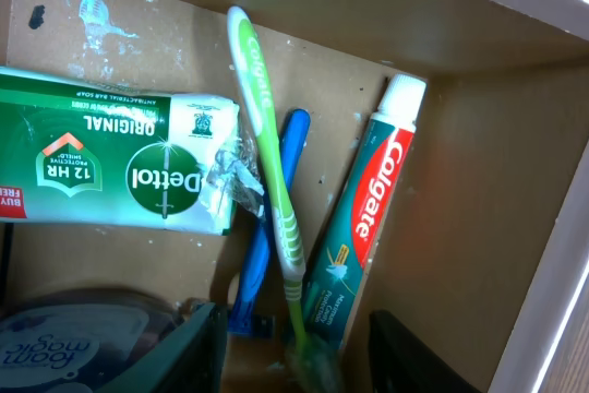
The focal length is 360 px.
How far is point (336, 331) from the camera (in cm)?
18.2
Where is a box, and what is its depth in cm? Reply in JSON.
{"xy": [530, 67], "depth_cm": 11.7}
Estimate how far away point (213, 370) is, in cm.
8.6
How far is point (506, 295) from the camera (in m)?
0.113
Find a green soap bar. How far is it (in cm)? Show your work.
Position in the image: (99, 153)
Edges: (97, 223), (105, 85)
Apparent span = √((105 − 97)² + (223 − 85)²) = 138 px
Physical span ≈ 5.1 cm
Depth = focal length × physical span / apparent span = 360 × 5.1 / 138 = 13.3 cm
